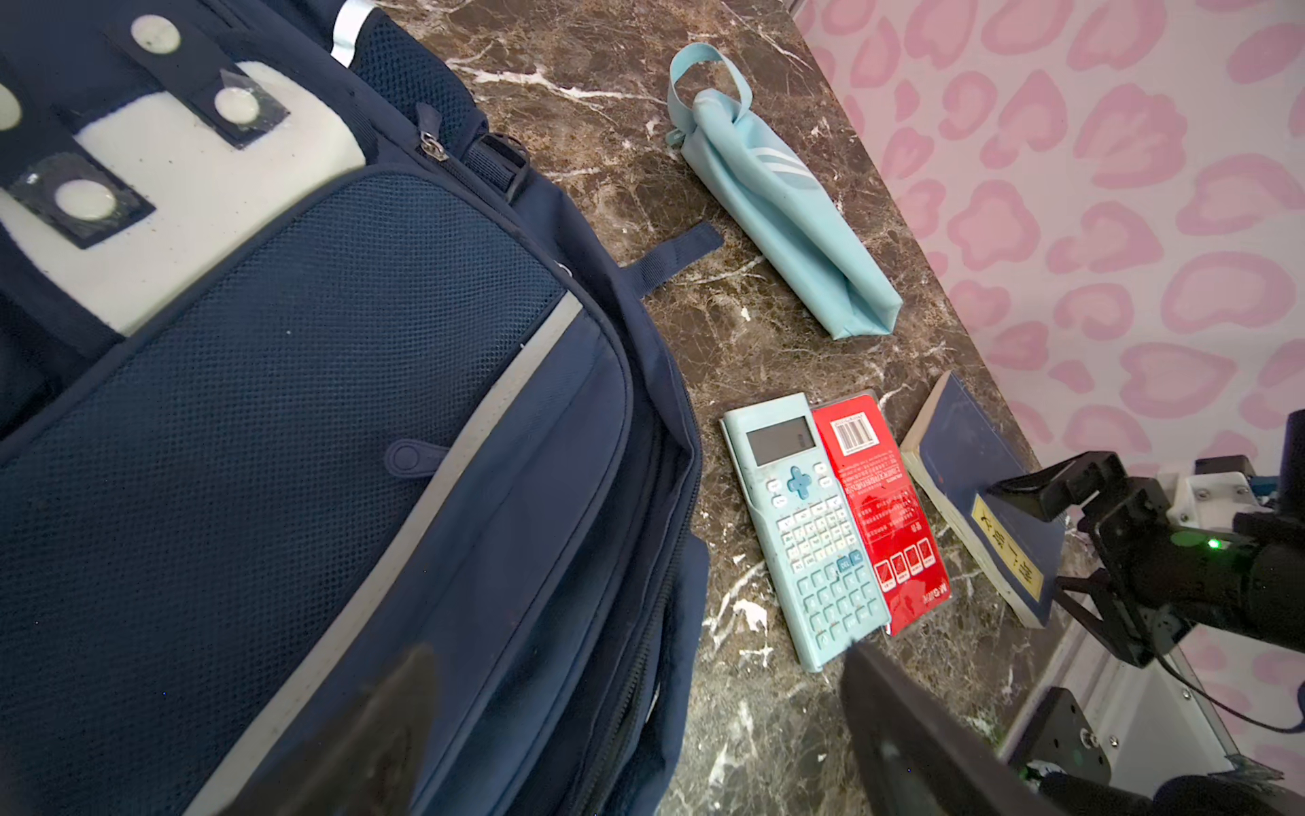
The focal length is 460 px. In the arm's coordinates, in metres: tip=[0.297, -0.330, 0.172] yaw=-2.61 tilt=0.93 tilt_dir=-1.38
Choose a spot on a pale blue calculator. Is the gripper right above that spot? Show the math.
Pale blue calculator: at (804, 522)
Going straight down, the gripper lands at: (533, 644)
Gap right in the image ≈ 0.194 m
Gap up in the image ≈ 0.061 m
Image right, in the arm's axes = (cos(yaw), sin(yaw)) = (cos(-2.61), sin(-2.61)) = (-0.862, -0.507)
Image up, in the arm's axes = (-sin(yaw), cos(yaw)) = (0.507, -0.862)
Move = gap right × image right + gap up × image up = 0.194 × (-0.862, -0.507) + 0.061 × (0.507, -0.862) = (-0.136, -0.151) m
Target = tip + move = (0.297, -0.330) + (-0.136, -0.151) = (0.161, -0.481) m
Distance to move = √((-0.136)² + (-0.151)²) = 0.203 m
Lined up (within 0.02 m)? 0.203 ≥ 0.02, so no
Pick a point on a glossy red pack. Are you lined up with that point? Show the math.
Glossy red pack: at (882, 508)
Going straight down, the gripper lands at: (533, 644)
Gap right in the image ≈ 0.282 m
Gap up in the image ≈ 0.077 m
Image right, in the arm's axes = (cos(yaw), sin(yaw)) = (cos(-2.61), sin(-2.61)) = (-0.862, -0.507)
Image up, in the arm's axes = (-sin(yaw), cos(yaw)) = (0.507, -0.862)
Move = gap right × image right + gap up × image up = 0.282 × (-0.862, -0.507) + 0.077 × (0.507, -0.862) = (-0.204, -0.209) m
Target = tip + move = (0.297, -0.330) + (-0.204, -0.209) = (0.093, -0.539) m
Distance to move = √((-0.204)² + (-0.209)²) = 0.292 m
Lined up (within 0.02 m)? 0.292 ≥ 0.02, so no
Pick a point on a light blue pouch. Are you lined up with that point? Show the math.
Light blue pouch: at (784, 205)
Going straight down, the gripper lands at: (533, 644)
Gap right in the image ≈ 0.174 m
Gap up in the image ≈ 0.278 m
Image right, in the arm's axes = (cos(yaw), sin(yaw)) = (cos(-2.61), sin(-2.61)) = (-0.862, -0.507)
Image up, in the arm's axes = (-sin(yaw), cos(yaw)) = (0.507, -0.862)
Move = gap right × image right + gap up × image up = 0.174 × (-0.862, -0.507) + 0.278 × (0.507, -0.862) = (-0.009, -0.328) m
Target = tip + move = (0.297, -0.330) + (-0.009, -0.328) = (0.288, -0.658) m
Distance to move = √((-0.009)² + (-0.328)²) = 0.328 m
Lined up (within 0.02 m)? 0.328 ≥ 0.02, so no
